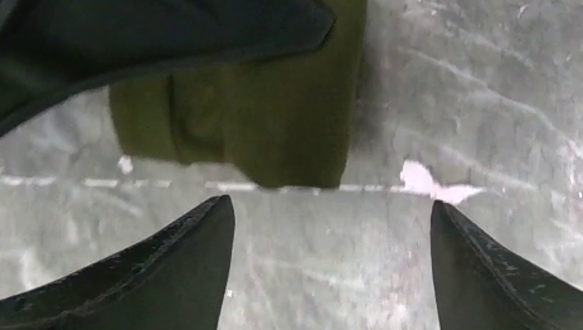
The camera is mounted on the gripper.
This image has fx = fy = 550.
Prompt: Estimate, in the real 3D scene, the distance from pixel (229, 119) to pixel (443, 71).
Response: about 8.4 cm

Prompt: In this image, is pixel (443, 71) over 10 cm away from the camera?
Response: yes

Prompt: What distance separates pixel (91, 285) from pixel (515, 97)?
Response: about 16.8 cm

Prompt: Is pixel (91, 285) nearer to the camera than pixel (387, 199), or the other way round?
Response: pixel (91, 285)

